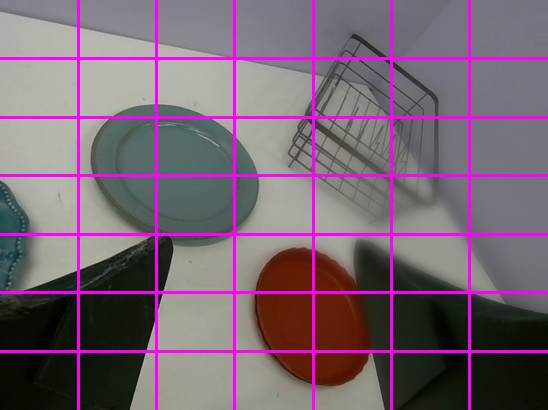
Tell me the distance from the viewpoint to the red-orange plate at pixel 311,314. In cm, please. Approximately 43 cm.
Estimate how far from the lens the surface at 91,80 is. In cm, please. I'd say 47 cm.
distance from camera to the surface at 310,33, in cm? About 69 cm from the camera.
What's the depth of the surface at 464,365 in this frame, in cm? Approximately 6 cm.
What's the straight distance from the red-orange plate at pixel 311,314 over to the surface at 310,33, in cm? Estimated: 56 cm.
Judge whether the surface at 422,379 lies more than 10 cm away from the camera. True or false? false
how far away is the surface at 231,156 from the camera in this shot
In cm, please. 50 cm or so.
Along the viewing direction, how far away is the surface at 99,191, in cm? Approximately 39 cm.
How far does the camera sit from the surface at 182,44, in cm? It's about 61 cm away.
